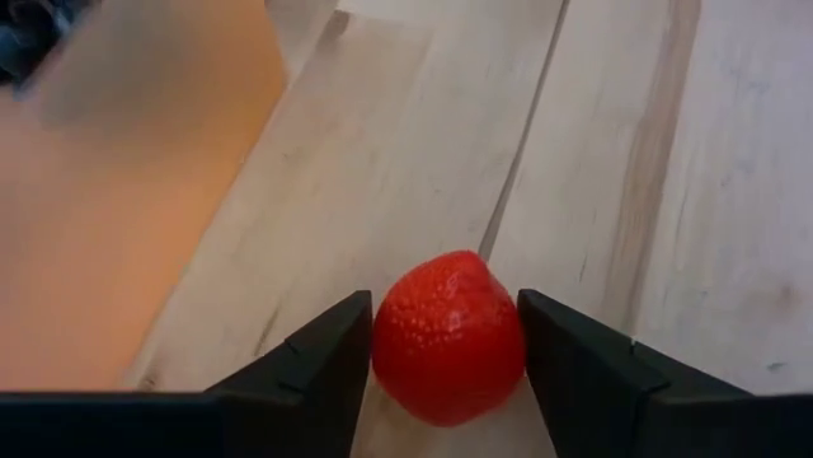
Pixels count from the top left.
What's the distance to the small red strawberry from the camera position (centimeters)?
9.1 cm
